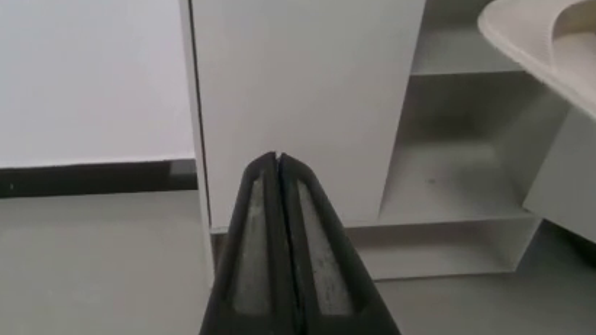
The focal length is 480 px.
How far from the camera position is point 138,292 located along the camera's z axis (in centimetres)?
72.0

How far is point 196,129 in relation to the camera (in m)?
0.543

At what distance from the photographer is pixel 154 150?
2.783 ft

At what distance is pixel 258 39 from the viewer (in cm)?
49.5

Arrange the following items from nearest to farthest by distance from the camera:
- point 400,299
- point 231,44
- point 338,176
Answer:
point 231,44
point 338,176
point 400,299

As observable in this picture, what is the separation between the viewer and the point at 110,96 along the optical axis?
77.3cm

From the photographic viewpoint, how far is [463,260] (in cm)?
82.2

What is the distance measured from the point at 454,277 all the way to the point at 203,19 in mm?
591

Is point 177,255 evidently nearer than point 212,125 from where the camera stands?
No

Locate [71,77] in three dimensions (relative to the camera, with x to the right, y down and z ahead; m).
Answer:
(-0.374, -0.150, 0.743)

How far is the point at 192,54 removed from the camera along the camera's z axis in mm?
485

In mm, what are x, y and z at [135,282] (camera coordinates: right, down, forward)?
(-265, 186, 733)

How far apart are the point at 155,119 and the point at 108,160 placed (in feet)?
0.420

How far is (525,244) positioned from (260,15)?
550 millimetres

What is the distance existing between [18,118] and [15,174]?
11.9 centimetres

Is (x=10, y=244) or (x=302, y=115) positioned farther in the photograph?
(x=10, y=244)

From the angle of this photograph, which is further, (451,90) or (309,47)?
(451,90)

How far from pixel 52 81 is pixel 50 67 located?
0.084 ft

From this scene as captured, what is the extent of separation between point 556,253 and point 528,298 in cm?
12.3

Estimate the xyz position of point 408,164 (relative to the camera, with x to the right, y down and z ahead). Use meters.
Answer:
(0.172, -0.004, 0.781)

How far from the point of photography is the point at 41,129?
0.783 m

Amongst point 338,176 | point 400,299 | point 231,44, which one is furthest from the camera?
point 400,299

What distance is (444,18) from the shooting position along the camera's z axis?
0.750 metres
